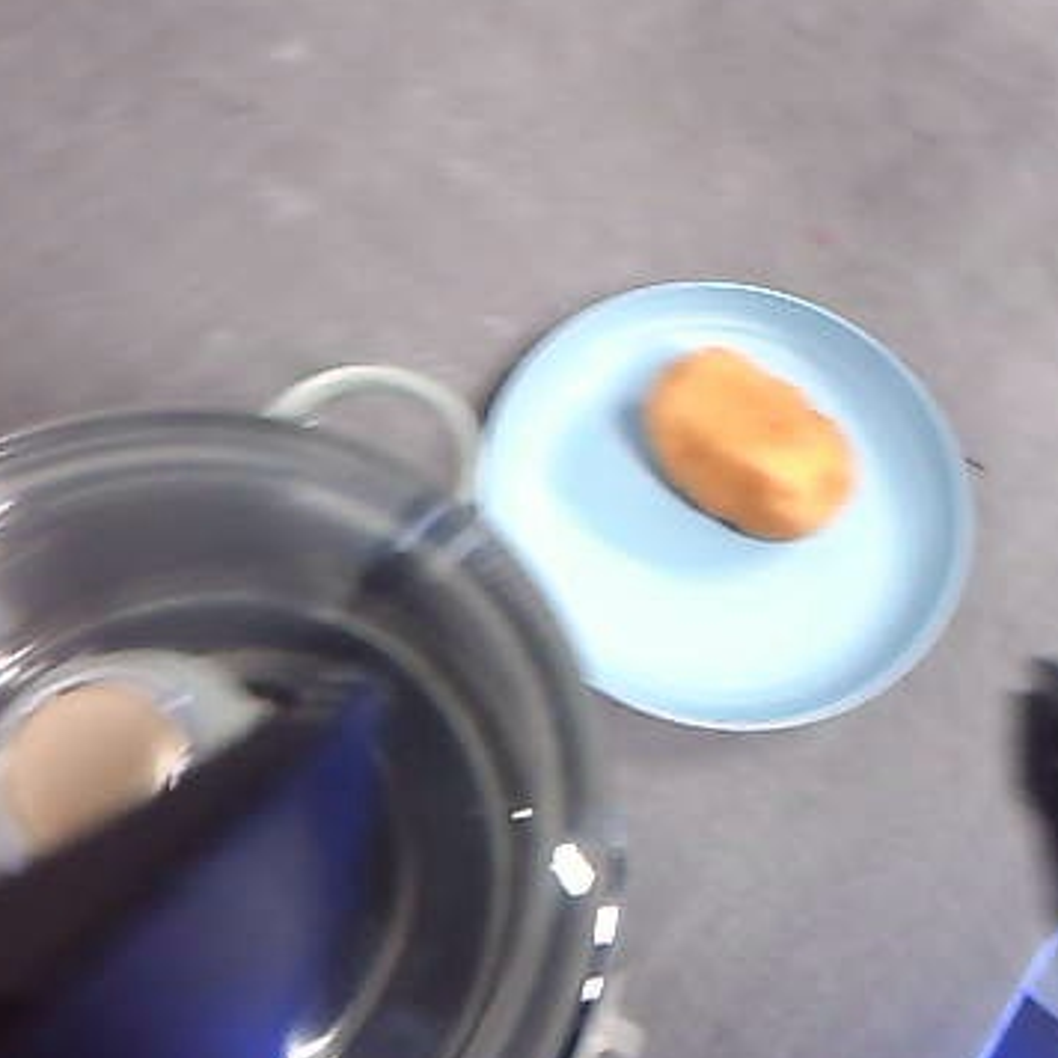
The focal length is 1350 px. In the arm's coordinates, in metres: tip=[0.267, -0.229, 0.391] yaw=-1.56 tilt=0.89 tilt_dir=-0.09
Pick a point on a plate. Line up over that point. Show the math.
Plate: at (705, 625)
Spot straight below the gripper: (577, 1036)
Error right in the picture ≈ 0.051 m
Error up in the picture ≈ 0.165 m
Picture right, in the arm's axes = (cos(yaw), sin(yaw)) = (cos(-1.56), sin(-1.56)) = (0.011, -1.000)
Picture up, in the arm's axes = (-sin(yaw), cos(yaw)) = (1.000, 0.011)
Move = error right · picture right + error up · picture up = 0.051 · (0.011, -1.000) + 0.165 · (1.000, 0.011) = (0.166, -0.049) m
Target = tip + move = (0.267, -0.229) + (0.166, -0.049) = (0.433, -0.278) m
Distance to move = √(0.166² + (-0.049)²) = 0.173 m
Lined up before the move (within 0.02 m)? 0.173 ≥ 0.02, so no
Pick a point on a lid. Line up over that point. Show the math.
Lid: at (69, 610)
Spot straight below the gripper: (577, 1036)
Error right in the picture ≈ -0.157 m
Error up in the picture ≈ 0.119 m
Picture right, in the arm's axes = (cos(yaw), sin(yaw)) = (cos(-1.56), sin(-1.56)) = (0.011, -1.000)
Picture up, in the arm's axes = (-sin(yaw), cos(yaw)) = (1.000, 0.011)
Move = error right · picture right + error up · picture up = -0.157 · (0.011, -1.000) + 0.119 · (1.000, 0.011) = (0.117, 0.158) m
Target = tip + move = (0.267, -0.229) + (0.117, 0.158) = (0.384, -0.071) m
Distance to move = √(0.117² + 0.158²) = 0.197 m
Lined up before the move (within 0.02 m)? 0.197 ≥ 0.02, so no
